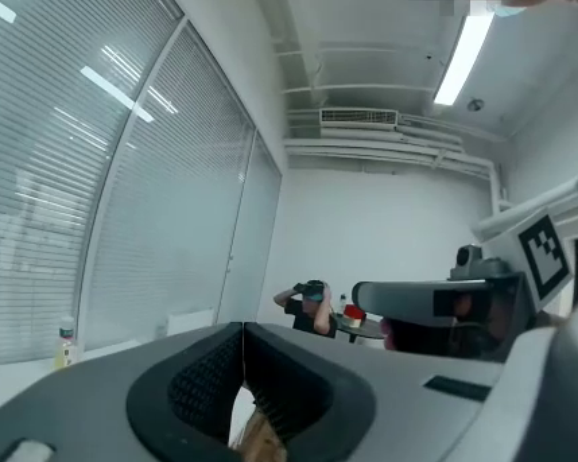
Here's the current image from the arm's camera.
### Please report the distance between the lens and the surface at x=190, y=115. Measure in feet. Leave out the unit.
3.1

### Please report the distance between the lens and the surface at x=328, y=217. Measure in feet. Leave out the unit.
9.4

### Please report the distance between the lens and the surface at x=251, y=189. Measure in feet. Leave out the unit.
6.1

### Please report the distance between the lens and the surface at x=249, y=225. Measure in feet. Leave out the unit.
6.3

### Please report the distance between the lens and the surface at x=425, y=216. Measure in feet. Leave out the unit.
9.4

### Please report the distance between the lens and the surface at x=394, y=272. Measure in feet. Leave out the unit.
8.8

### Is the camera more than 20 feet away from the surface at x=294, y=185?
No.

